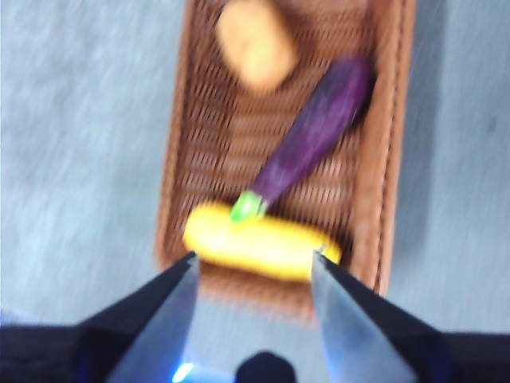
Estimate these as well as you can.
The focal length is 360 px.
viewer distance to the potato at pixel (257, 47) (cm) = 28
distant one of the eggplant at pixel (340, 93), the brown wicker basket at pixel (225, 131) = brown wicker basket
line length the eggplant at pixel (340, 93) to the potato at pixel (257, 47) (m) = 0.08
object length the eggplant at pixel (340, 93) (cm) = 15
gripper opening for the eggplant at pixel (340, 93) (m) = 0.03
